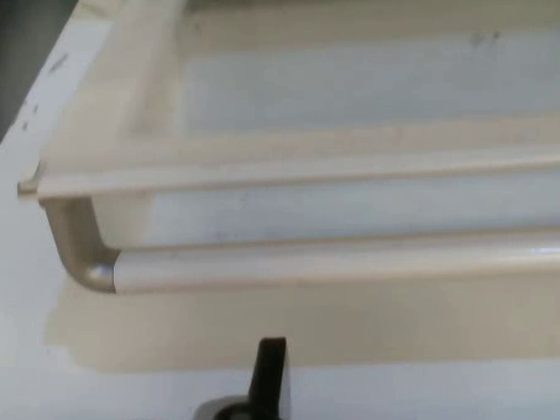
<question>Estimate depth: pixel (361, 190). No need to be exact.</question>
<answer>0.42 metres</answer>
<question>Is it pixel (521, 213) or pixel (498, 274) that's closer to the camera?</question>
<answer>pixel (498, 274)</answer>
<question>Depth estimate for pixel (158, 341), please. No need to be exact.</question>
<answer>0.39 metres</answer>
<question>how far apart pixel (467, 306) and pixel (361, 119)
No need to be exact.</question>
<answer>0.13 metres</answer>
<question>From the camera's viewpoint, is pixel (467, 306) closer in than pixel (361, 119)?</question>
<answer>yes</answer>
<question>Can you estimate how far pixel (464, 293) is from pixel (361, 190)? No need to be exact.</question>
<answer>0.08 metres</answer>
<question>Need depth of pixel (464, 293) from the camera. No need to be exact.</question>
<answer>0.38 metres</answer>
